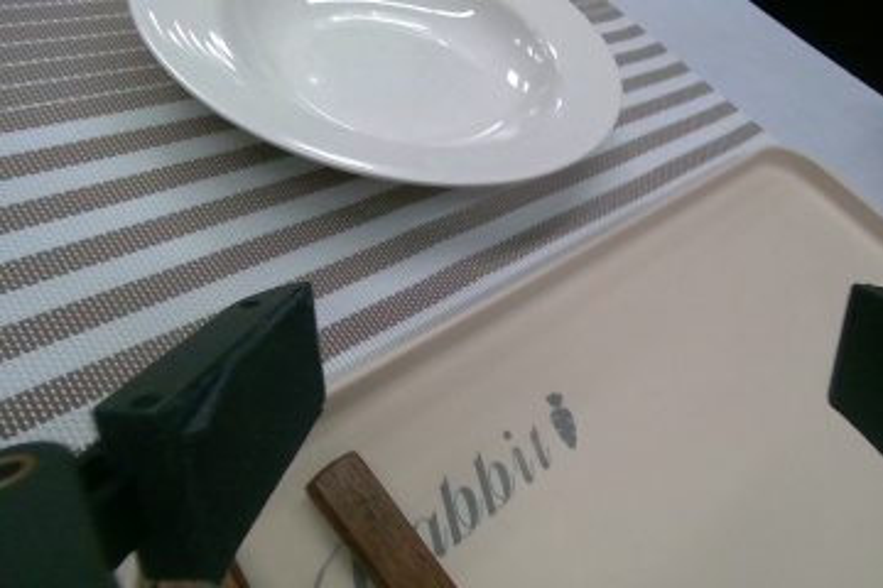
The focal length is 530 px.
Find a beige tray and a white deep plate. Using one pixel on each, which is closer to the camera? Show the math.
Beige tray: pixel (717, 486), depth: about 18.9 cm
White deep plate: pixel (450, 91), depth: about 27.4 cm
Compare the depths: 18.9 < 27.4
Closer: beige tray
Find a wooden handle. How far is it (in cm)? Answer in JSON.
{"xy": [351, 498], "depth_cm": 14.3}
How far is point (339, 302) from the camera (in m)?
0.189
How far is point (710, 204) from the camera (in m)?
0.288
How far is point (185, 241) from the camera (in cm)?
18.4
